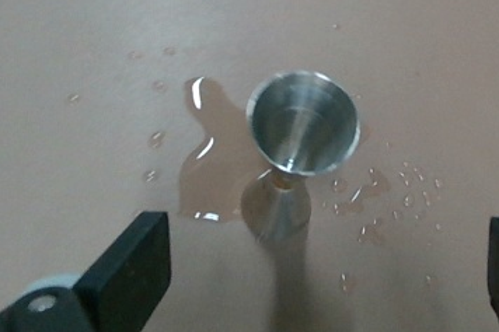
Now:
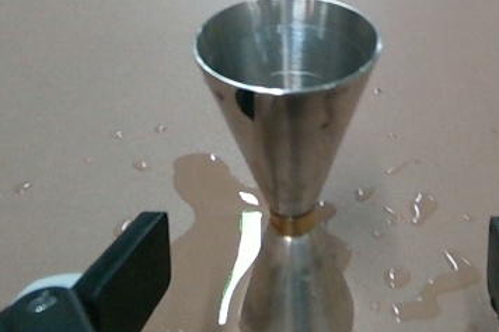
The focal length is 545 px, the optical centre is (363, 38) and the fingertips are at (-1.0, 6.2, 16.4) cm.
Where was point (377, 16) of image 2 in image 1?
out of view
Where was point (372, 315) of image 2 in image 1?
[321, 210]
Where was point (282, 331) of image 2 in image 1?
[269, 218]
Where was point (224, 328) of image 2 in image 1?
[230, 212]
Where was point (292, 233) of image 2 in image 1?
[283, 187]
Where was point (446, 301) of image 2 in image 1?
[367, 203]
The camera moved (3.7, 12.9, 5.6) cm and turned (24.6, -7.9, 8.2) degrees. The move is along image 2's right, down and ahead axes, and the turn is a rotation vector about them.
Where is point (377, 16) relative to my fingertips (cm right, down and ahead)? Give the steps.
In image 1: out of view, so can't triangulate
Depth by eye ≈ 39.7 cm
Right of the camera = (x - centre x) * depth / focal length = (377 - 363) * 39.7 / 545 = 1.0 cm
Down from the camera = (y - centre y) * depth / focal length = (16 - 38) * 39.7 / 545 = -1.6 cm
From the fingertips = (right, down, depth) - fingertips = (1.0, -1.6, 39.7) - (-1.0, 6.2, 16.4) = (2.0, -7.8, 23.3) cm
Would the fingertips close on that exact spot? no
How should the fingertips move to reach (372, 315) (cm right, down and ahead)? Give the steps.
In image 1: (321, 210)
Lens distortion: small
With the camera's turn undone = (321, 210) rotated by (-24.6, 7.9, -8.2) degrees = (449, 531)
Shift in y = 531 - 315 = 216 px
Pixels from centre = 531 - 38 = 493 px
Depth = (focal length * move down - pixels from centre * move ahead) / shift = (545 * 12.9 - 493 * 5.6) / 216 = (7030.5 - 2760.8) / 216 = 4269.7 / 216 = 19.8 cm
Right of the camera = (x - centre x) * depth / focal length = (372 - 363) * 19.8 / 545 = 0.3 cm
Down from the camera = (y - centre y) * depth / focal length = (315 - 38) * 19.8 / 545 = 10.1 cm
From the fingertips = (right, down, depth) - fingertips = (0.3, 10.1, 19.8) - (-1.0, 6.2, 16.4) = (1.3, 3.9, 3.4) cm
Would the fingertips close on that exact spot? no
